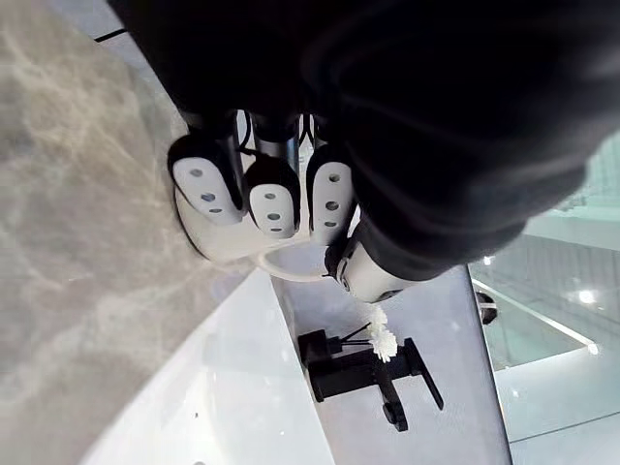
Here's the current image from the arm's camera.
Could you check if point (46, 173) is closer to the camera than 5 cm? Return a boolean. Answer: False
Is point (432, 221) in excess of 3.8 cm from the lens? Return a boolean. Answer: True
How far off is point (559, 32) from whoever took this picture? Answer: It's about 3.6 cm away.
Estimate how far point (29, 343) lies from point (46, 173) in the physical scene. Answer: Around 4.8 cm, point to point.
Work out how far point (259, 139) is from the camera's viewpoint. Answer: Maybe 10.2 cm.
